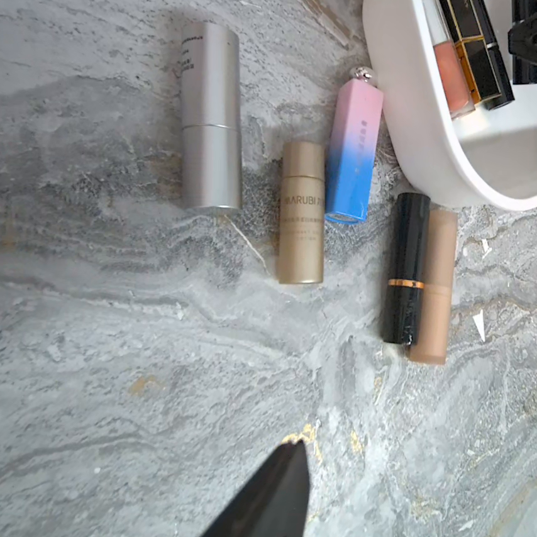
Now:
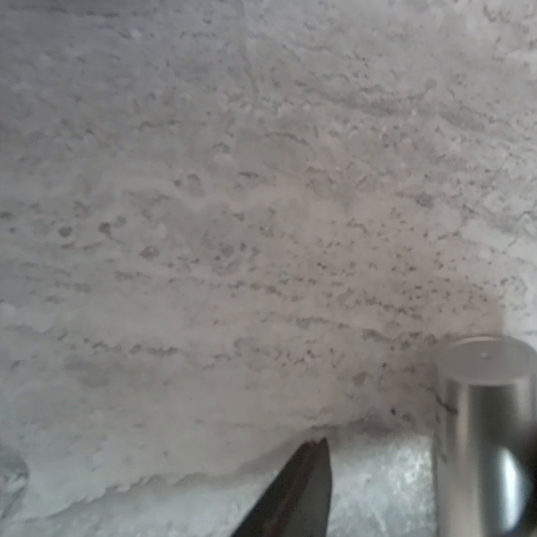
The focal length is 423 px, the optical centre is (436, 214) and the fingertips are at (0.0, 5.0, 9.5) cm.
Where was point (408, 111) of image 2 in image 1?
out of view
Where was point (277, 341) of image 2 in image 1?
[52, 17]
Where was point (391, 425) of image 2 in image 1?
[136, 85]
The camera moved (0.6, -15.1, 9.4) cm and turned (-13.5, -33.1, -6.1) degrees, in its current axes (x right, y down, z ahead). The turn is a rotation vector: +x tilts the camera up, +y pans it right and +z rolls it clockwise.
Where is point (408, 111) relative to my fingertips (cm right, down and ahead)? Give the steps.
In image 1: out of view, so can't triangulate
Depth ≈ 9.3 cm
Right of the camera ≈ -0.6 cm
Down from the camera ≈ -2.1 cm
Offset = (right, down, depth) - fingertips = (-0.6, -2.1, 9.3) - (0.0, 5.0, 9.5) = (-0.6, -7.1, -0.2) cm
Would the fingertips close on that exact spot? no
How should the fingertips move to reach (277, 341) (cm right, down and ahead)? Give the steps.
In image 1: (52, 17)
Lens distortion: small
Corrected for the turn = (52, 17) rotated by (13.5, 33.1, 6.1) degrees = (368, -71)
Disparity in y = -71 - 341 = -412 px
Pixels from centre = -71 - 214 = -285 px
Depth = (focal length · move down - pixels from centre · move ahead) / disparity = (423 · (-15.1) - (-285) · 9.4) / (-412) = (-6387.3 - (-2679)) / (-412) = -3708.3 / (-412) = 9.0 cm
Right of the camera ≈ -3.4 cm
Down from the camera ≈ 2.5 cm
Offset = (right, down, depth) - fingertips = (-3.4, 2.5, 9.0) - (0.0, 5.0, 9.5) = (-3.4, -2.5, -0.5) cm
Would the fingertips close on that exact spot? no
